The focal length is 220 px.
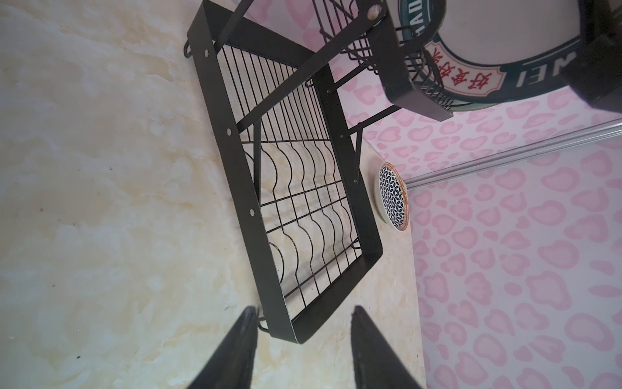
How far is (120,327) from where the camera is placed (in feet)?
0.652

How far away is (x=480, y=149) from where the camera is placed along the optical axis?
723 millimetres

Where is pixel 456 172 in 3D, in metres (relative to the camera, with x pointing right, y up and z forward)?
(0.567, 0.073, 0.802)

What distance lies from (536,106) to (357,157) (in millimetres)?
532

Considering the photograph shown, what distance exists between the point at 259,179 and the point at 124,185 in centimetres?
13.6

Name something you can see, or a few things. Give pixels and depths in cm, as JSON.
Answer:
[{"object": "dish rack", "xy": [236, 161], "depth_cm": 26.3}]

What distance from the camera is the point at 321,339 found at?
1.213 feet

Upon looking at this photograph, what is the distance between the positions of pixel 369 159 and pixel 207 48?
52.7 centimetres

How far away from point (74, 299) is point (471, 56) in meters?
0.401

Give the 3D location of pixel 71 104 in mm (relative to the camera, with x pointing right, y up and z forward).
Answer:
(-224, 81, 209)

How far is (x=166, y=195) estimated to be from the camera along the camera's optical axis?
0.821 feet

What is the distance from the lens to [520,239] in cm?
63.9

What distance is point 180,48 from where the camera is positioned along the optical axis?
0.994 feet

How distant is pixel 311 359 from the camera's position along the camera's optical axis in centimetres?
34.5

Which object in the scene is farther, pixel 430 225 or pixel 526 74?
pixel 430 225

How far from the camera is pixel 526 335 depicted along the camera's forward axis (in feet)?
1.863

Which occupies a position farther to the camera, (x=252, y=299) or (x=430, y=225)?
(x=430, y=225)

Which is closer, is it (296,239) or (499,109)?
(296,239)
